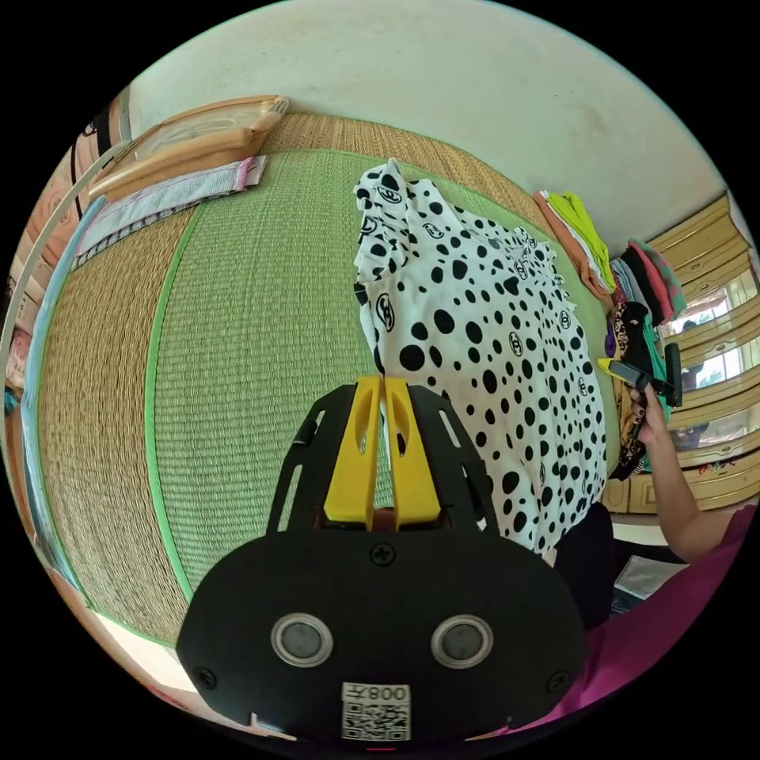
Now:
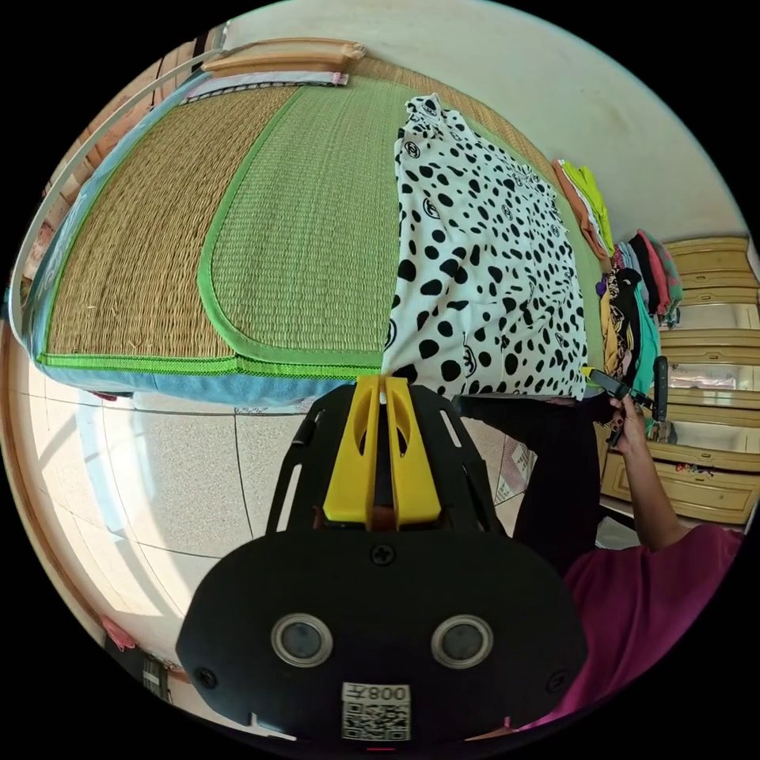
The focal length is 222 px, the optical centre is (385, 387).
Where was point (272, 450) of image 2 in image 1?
hidden
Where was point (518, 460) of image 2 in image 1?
hidden
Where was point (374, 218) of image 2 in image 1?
hidden
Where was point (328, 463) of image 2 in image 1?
on the gripper
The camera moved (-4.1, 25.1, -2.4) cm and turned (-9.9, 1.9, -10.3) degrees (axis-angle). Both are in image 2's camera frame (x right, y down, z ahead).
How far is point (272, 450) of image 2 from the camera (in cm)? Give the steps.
In image 1: hidden, so can't triangulate
Estimated depth ≈ 61.7 cm
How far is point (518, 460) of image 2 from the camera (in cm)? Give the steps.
In image 1: hidden, so can't triangulate
Estimated depth ≈ 109.4 cm
